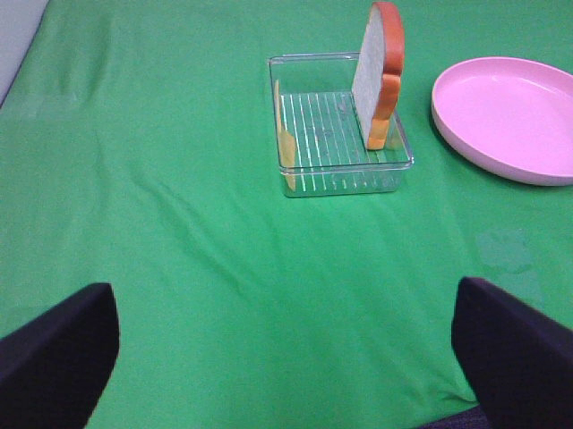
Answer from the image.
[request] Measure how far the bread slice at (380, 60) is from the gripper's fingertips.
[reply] Estimated at 364 millimetres.
